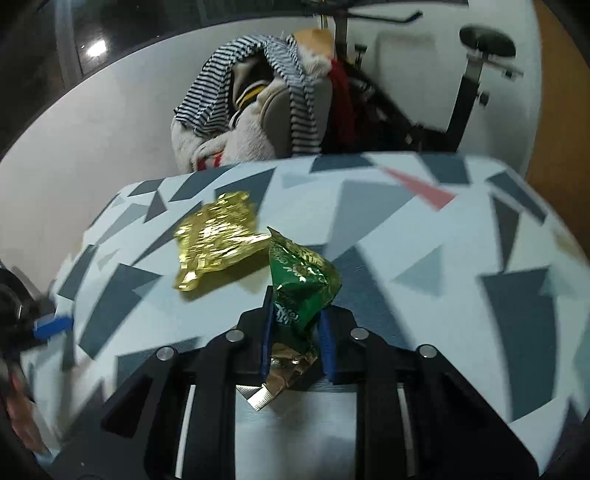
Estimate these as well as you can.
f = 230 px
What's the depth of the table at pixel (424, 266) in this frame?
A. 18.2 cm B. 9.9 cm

A.

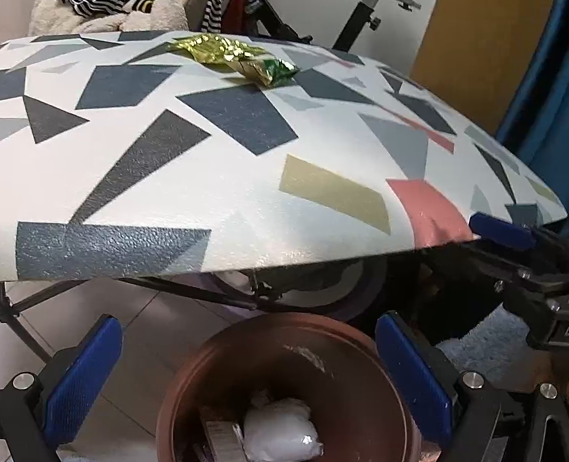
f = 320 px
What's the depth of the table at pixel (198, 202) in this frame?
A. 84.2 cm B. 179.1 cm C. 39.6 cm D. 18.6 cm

D.

